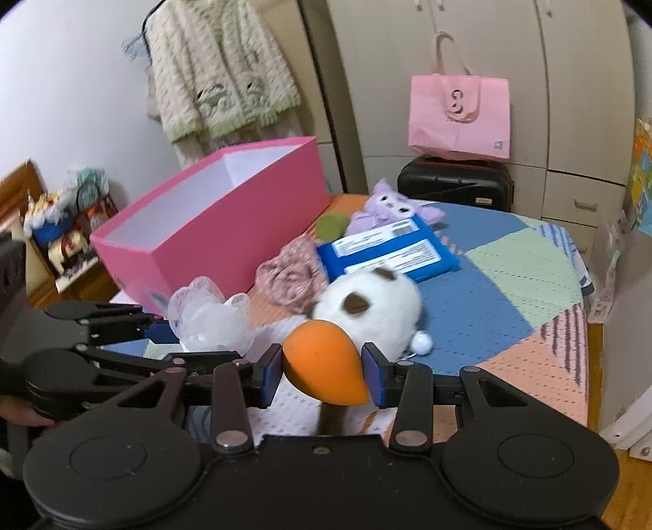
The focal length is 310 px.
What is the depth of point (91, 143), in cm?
103.5
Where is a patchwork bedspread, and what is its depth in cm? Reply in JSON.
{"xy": [522, 285], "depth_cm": 25.0}
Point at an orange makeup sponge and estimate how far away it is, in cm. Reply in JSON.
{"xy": [324, 361], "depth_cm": 13.1}
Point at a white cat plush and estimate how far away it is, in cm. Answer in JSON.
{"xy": [369, 308], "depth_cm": 19.3}
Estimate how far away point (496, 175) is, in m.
0.730
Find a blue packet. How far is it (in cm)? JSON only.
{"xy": [391, 249], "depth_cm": 29.6}
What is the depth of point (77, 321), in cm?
16.5
